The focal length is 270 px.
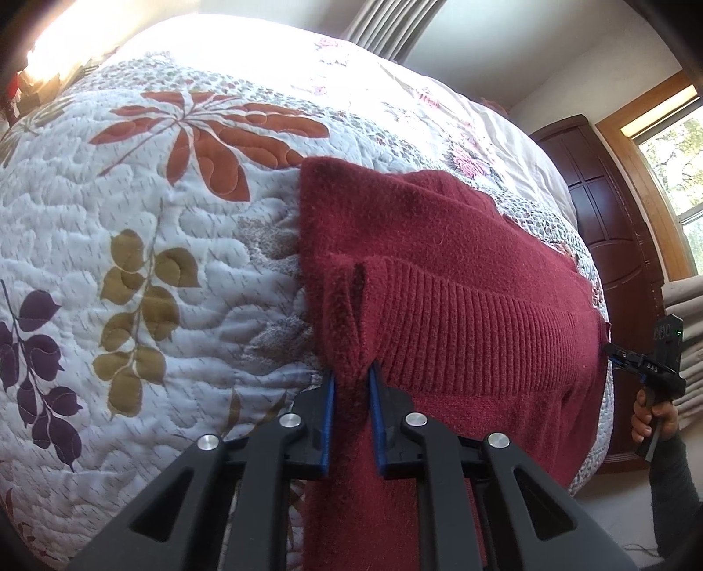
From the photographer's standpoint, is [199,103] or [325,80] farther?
[325,80]

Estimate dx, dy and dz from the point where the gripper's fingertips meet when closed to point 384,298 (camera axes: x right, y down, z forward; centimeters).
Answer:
(1.7, -3.5, 0.5)

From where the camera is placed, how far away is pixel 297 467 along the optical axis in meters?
0.062

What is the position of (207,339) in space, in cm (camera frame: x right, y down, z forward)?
(-7.3, 2.1, 12.1)

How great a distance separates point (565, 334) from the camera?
0.178 meters

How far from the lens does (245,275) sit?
0.445 feet

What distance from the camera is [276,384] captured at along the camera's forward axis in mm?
135

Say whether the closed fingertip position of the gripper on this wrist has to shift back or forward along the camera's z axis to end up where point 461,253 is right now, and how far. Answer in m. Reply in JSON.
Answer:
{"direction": "forward", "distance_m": 0.033}

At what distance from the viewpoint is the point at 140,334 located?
102 millimetres

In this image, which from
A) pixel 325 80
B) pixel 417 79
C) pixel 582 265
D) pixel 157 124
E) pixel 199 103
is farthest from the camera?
pixel 417 79

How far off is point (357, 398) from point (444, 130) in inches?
33.28

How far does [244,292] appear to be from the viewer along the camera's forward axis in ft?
0.440

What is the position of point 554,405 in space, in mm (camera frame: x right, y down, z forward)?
(168, 89, 164)

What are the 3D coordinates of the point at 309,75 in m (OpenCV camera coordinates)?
(-0.115, -0.600, 0.537)

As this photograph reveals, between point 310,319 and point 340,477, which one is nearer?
point 340,477

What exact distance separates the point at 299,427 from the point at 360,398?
48mm

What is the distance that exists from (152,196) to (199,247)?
0.043 metres

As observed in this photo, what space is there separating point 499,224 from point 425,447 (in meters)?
0.197

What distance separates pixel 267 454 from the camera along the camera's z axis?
6.0 centimetres

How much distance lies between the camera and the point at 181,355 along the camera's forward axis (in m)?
0.112

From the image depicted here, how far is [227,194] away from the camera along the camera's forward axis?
5.29 inches

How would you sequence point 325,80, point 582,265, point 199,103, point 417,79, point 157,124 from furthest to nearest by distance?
1. point 417,79
2. point 325,80
3. point 582,265
4. point 199,103
5. point 157,124

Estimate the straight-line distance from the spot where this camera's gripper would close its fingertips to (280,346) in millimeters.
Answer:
40

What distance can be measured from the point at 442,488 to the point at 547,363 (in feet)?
0.552

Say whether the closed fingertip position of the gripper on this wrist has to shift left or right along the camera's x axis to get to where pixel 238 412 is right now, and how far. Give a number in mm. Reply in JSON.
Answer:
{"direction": "left", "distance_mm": 57}

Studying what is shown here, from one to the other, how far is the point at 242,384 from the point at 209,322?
0.036 m

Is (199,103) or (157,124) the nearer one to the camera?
(157,124)
